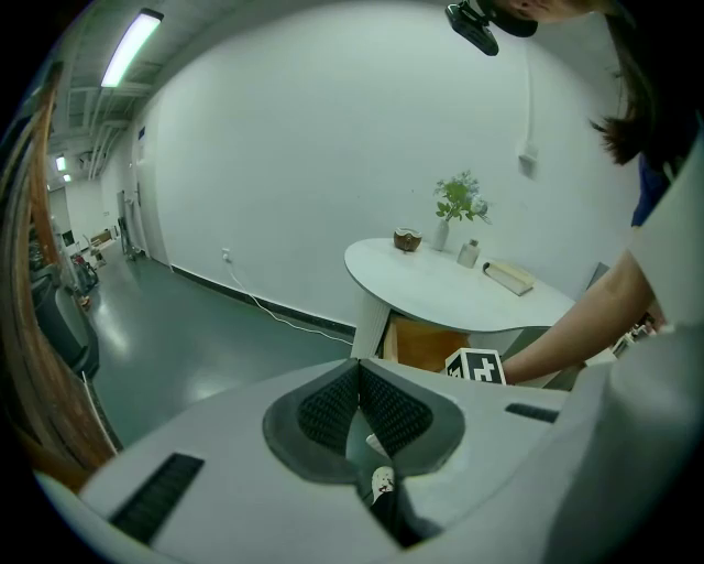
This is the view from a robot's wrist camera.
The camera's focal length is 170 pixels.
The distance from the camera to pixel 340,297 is 40.7 in.
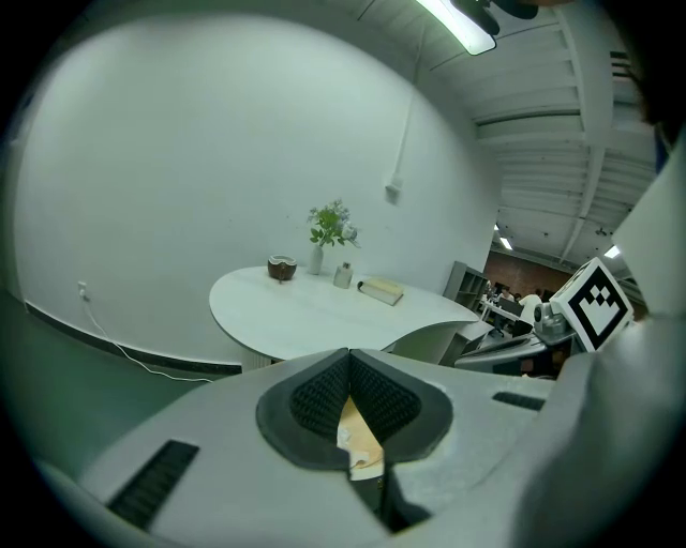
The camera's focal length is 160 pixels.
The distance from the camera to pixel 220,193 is 21.2 in.
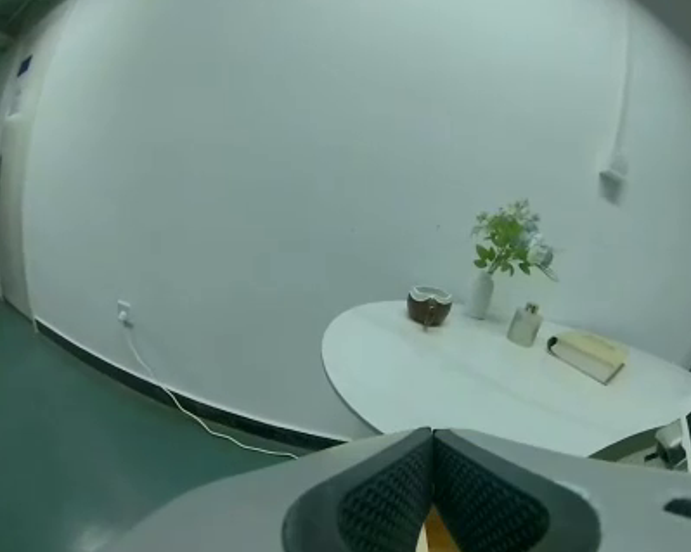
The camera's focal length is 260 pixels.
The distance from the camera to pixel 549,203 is 24.8 in.
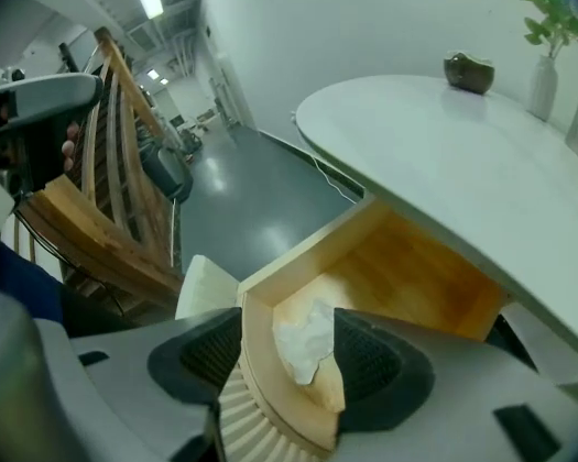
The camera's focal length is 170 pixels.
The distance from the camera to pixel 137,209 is 35.0 in.
